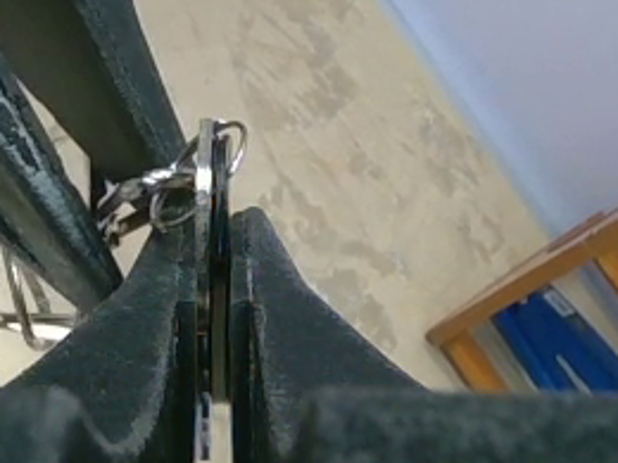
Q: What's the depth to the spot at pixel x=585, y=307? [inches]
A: Approx. 25.9 inches
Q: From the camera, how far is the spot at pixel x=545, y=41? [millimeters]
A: Approx. 700 millimeters
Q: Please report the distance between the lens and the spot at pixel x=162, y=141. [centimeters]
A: Approx. 14.9 centimeters
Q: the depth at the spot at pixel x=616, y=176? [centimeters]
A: Approx. 70.3 centimeters
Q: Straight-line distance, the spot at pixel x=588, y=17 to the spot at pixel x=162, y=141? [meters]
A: Approx. 0.584 meters
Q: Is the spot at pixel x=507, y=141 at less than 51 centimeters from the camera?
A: No
